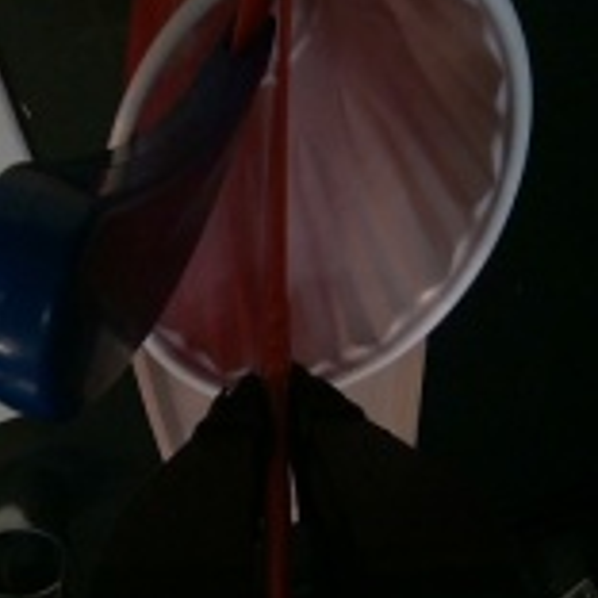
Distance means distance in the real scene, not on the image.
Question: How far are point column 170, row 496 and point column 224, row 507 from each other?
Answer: 0.3 in

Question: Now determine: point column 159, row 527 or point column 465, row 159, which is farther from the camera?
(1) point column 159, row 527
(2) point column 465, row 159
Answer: 2

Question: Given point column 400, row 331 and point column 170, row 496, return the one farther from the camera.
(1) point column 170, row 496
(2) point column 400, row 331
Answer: 2

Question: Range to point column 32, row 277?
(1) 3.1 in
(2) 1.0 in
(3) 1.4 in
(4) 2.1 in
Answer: 1

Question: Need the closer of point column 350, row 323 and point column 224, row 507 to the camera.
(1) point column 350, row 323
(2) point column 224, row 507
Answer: 2

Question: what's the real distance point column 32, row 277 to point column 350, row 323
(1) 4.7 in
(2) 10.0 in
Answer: 1

